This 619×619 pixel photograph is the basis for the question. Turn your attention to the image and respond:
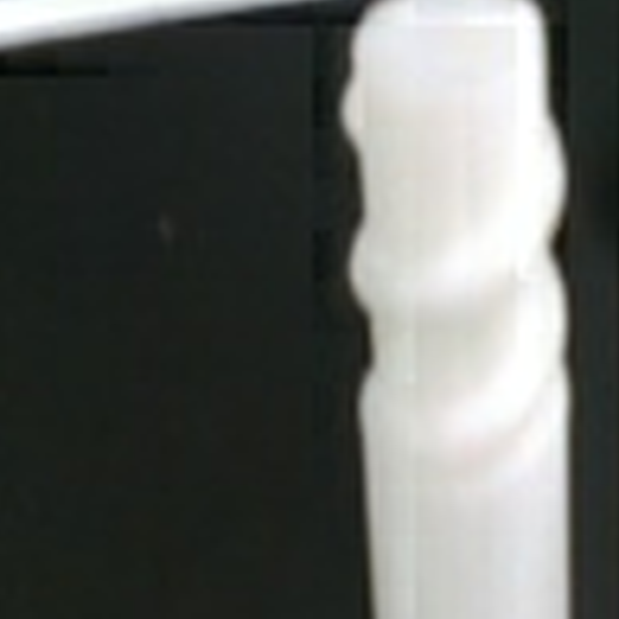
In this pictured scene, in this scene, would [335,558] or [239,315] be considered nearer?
[335,558]

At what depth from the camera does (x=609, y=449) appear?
0.20 metres

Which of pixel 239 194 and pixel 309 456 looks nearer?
pixel 309 456

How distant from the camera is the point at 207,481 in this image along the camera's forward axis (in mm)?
204

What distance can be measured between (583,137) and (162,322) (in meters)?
0.10

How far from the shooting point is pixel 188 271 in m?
0.22

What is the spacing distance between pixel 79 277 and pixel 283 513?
0.06 m

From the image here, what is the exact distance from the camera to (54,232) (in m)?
0.23

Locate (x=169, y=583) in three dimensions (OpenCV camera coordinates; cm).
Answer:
(-2.6, 2.9, 19.7)

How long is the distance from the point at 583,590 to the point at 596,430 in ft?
0.07

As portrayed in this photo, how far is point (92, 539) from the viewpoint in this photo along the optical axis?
0.20 meters

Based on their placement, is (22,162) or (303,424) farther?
(22,162)

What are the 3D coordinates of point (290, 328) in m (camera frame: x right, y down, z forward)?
(-0.004, 0.002, 0.215)

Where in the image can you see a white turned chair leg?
(456, 335)

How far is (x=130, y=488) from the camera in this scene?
20.6 centimetres

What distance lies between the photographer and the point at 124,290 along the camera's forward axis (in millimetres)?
224

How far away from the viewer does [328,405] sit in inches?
8.17
